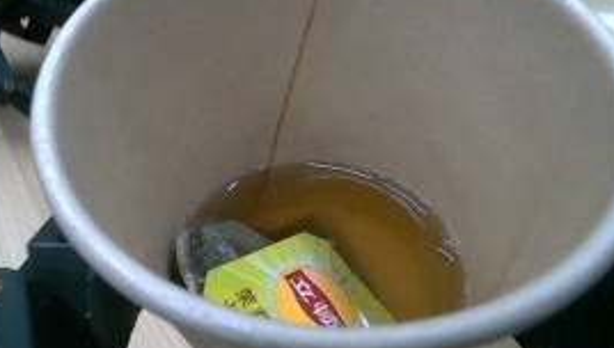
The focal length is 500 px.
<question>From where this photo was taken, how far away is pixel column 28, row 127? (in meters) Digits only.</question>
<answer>0.328</answer>
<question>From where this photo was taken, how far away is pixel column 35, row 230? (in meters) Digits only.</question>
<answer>0.266</answer>
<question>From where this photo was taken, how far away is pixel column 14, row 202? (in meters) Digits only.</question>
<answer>0.281</answer>
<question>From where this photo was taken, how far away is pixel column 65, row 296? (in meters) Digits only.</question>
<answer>0.067</answer>
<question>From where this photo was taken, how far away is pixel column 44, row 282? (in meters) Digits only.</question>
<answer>0.067</answer>
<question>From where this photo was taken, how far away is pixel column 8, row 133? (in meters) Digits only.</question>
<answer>0.323</answer>
